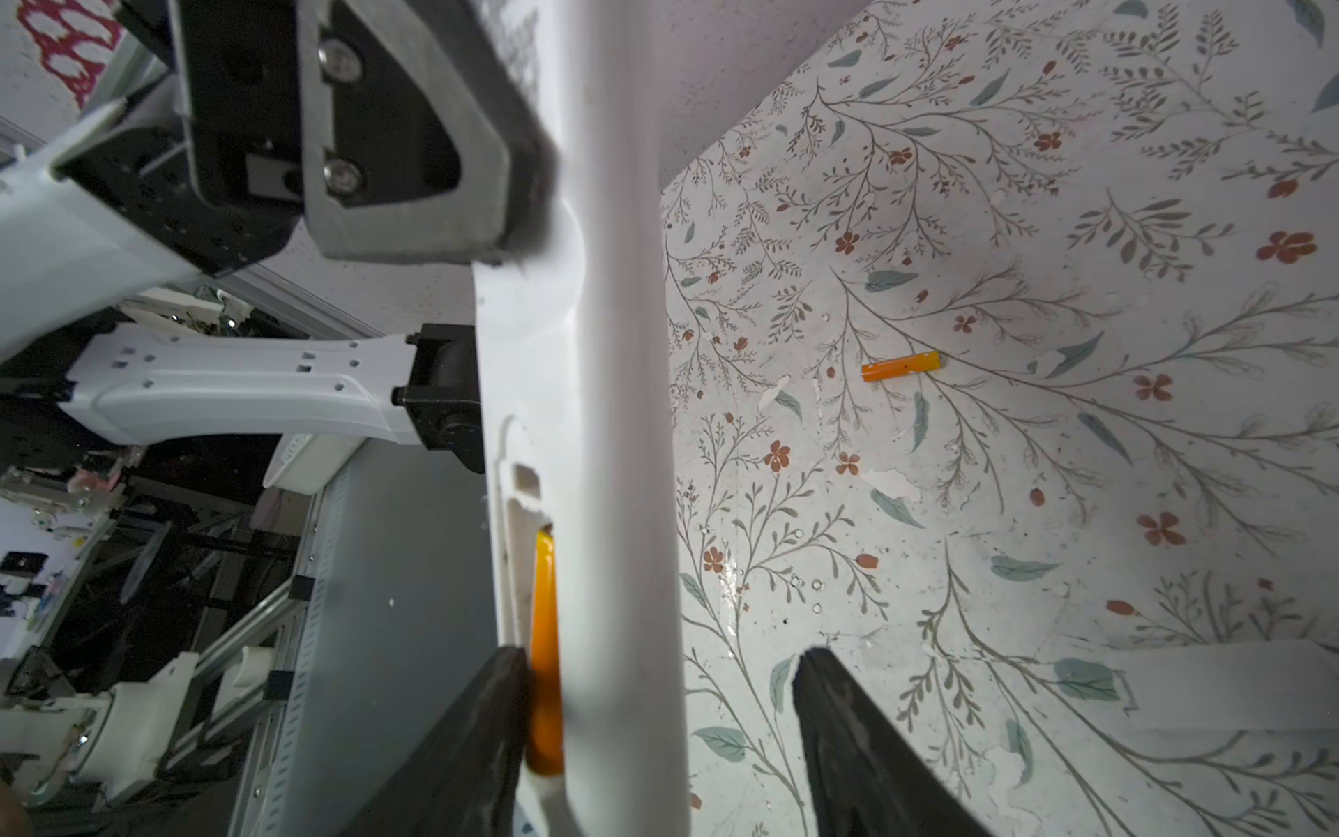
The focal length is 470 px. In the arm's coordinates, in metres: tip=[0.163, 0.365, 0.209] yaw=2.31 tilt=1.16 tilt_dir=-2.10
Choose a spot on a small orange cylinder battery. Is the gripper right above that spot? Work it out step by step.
Small orange cylinder battery: pixel (542, 616)
Spot straight below the gripper: (659, 673)
Offset right in the image: about -0.010 m
Offset up in the image: about 0.008 m
Image right, in the arm's axes = (cos(yaw), sin(yaw)) = (cos(2.31), sin(2.31)) = (-0.674, 0.739)
Image up, in the arm's axes = (-sin(yaw), cos(yaw)) = (-0.739, -0.674)
Move = offset right * image right + offset up * image up = -0.010 * (-0.674, 0.739) + 0.008 * (-0.739, -0.674) = (0.001, -0.013) m
New position = tip + move = (0.163, 0.365) + (0.001, -0.013) = (0.164, 0.352) m
Length of the move = sqrt(0.001^2 + (-0.013)^2) = 0.013 m
Lined up (within 0.02 m)? 0.013 < 0.02, so yes
